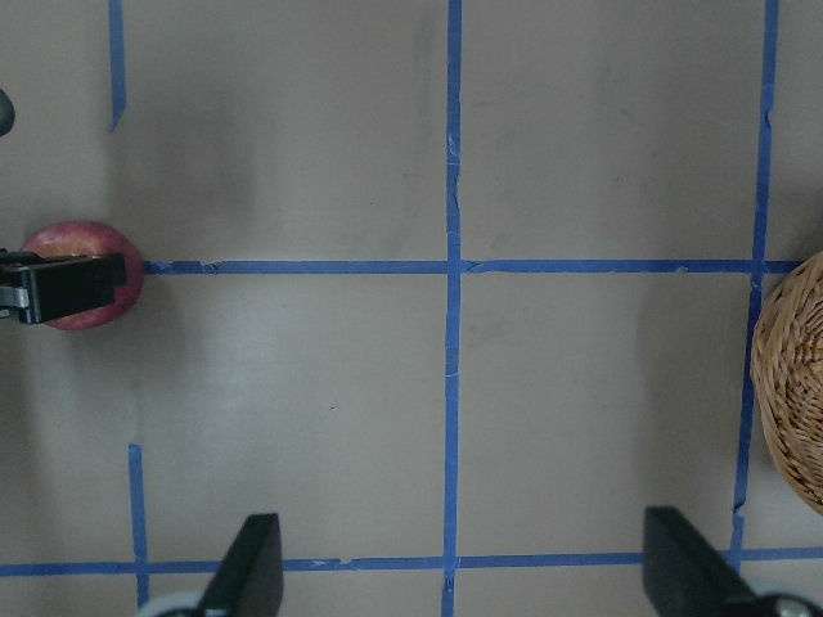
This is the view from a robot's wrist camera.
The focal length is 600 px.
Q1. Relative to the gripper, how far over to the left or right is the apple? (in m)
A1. Left 0.242 m

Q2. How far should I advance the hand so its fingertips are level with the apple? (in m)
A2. 0.250 m

